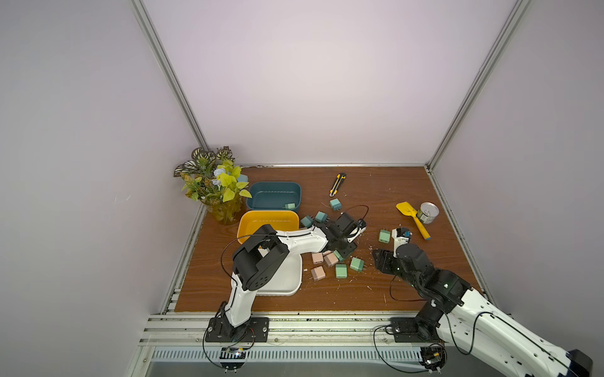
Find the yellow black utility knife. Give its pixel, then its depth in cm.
(340, 177), 115.9 cm
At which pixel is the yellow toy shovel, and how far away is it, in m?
(403, 207), 1.048 m
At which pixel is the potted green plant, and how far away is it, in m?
(212, 179), 0.870 m
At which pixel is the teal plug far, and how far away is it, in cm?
(335, 204), 104.4 cm
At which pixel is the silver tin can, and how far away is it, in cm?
(428, 211), 97.5 cm
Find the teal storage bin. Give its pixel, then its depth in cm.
(262, 195), 110.0 cm
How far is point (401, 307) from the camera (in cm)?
79.2
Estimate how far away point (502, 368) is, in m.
0.51
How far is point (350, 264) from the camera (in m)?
0.87
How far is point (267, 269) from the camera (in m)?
0.49
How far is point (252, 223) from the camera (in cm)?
100.0
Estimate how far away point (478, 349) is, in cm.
54.1
